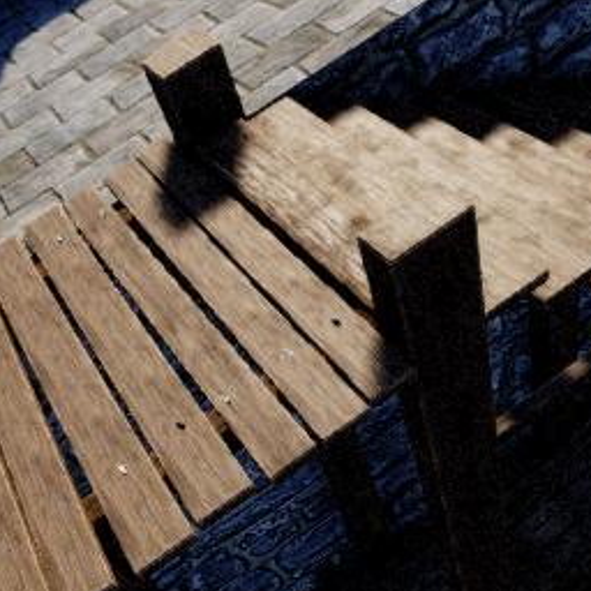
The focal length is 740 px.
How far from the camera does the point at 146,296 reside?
3.24m

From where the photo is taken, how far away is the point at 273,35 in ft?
15.1

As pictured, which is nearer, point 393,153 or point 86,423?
point 86,423

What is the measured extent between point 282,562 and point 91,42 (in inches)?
207

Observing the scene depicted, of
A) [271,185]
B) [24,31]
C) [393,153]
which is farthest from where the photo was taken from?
[24,31]

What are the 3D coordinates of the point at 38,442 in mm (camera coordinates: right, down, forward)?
(-1042, 588, 2880)

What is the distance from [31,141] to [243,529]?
402 centimetres

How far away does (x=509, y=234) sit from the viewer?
349 cm

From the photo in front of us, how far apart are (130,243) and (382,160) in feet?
4.20

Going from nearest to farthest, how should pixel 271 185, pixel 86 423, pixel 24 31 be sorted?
pixel 86 423, pixel 271 185, pixel 24 31

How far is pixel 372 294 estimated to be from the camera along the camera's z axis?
9.13ft

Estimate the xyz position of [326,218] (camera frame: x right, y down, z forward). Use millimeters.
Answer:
(110, -343, 3259)

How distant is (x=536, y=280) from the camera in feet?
10.2

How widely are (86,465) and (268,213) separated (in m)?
1.36

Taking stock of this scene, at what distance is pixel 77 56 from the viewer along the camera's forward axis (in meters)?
5.10

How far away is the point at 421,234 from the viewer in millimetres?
2502

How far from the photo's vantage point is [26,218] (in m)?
4.06

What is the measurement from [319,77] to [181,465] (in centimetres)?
250

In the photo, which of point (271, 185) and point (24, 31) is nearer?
point (271, 185)

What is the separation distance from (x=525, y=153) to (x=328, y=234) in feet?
5.42

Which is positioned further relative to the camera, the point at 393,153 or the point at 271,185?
the point at 393,153

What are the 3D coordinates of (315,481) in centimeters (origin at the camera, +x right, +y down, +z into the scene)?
(11, 166, 702)

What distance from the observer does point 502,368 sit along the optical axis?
775 cm
